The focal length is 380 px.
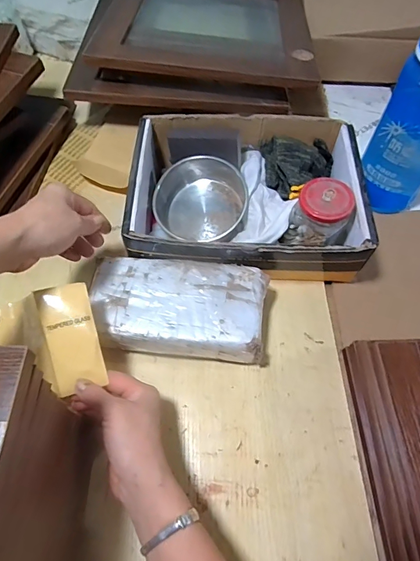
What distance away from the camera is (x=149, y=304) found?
1.441ft

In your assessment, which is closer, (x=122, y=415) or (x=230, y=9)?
(x=122, y=415)

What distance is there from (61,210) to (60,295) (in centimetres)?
8.6

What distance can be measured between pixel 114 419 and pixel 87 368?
0.067 m

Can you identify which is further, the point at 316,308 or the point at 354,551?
the point at 316,308

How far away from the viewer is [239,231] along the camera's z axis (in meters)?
0.512

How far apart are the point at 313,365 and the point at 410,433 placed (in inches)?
5.07

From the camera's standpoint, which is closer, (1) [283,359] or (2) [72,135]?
(1) [283,359]

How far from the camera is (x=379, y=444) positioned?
0.401m

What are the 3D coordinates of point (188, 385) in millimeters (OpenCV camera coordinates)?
(-26, 125, 454)

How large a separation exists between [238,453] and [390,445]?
0.157 metres

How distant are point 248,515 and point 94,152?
0.561m

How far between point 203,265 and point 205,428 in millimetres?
188

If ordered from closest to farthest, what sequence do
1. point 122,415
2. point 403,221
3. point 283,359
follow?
point 122,415 < point 283,359 < point 403,221

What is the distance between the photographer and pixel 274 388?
454 mm

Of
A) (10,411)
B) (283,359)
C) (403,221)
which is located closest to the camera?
(10,411)

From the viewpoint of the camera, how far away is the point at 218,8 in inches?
33.64

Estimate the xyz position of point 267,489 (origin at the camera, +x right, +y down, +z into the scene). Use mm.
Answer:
(61, 222, 402)

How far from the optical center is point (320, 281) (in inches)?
20.56

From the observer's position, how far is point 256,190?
0.510 m

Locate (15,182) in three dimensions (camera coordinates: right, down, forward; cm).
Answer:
(-28.3, -14.2, 55.1)

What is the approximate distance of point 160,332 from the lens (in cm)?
42.4

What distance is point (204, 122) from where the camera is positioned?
0.540 meters
